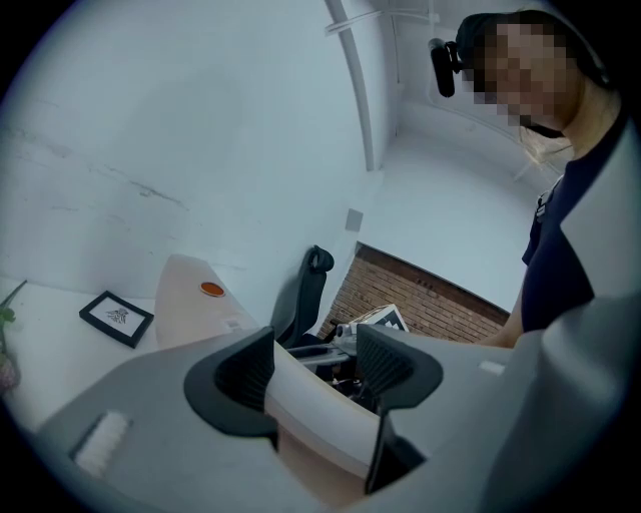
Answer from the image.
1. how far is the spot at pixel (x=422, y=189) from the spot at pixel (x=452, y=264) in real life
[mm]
856 mm.
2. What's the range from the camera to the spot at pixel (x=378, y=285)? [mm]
1517 mm.
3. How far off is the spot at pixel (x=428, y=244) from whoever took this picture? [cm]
130.0 cm.
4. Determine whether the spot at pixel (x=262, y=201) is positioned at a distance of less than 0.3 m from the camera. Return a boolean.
False
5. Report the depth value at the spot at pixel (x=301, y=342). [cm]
110.6 cm.
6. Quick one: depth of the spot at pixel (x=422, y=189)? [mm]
1412 mm.
